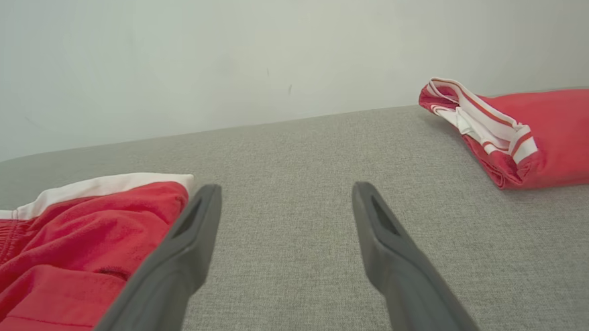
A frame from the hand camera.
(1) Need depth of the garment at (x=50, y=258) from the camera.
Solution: Somewhere near 21.4 centimetres.
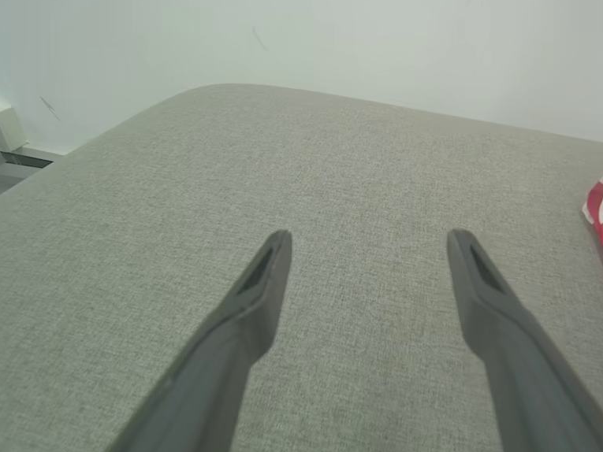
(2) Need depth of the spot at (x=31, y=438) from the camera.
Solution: Somewhere near 17.3 centimetres.
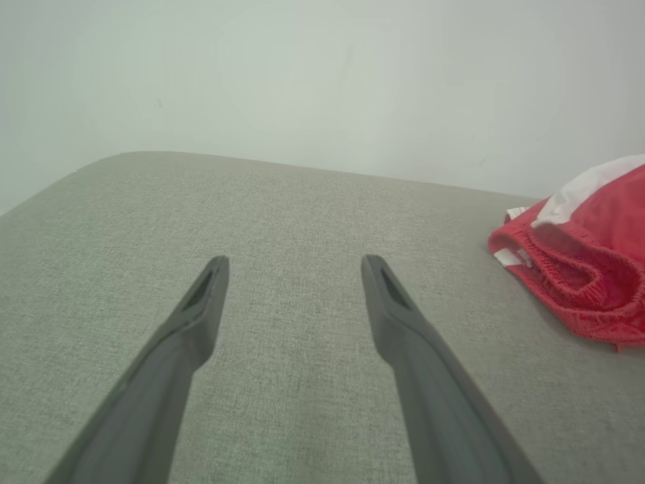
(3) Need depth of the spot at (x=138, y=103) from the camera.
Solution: Somewhere near 57.7 centimetres.
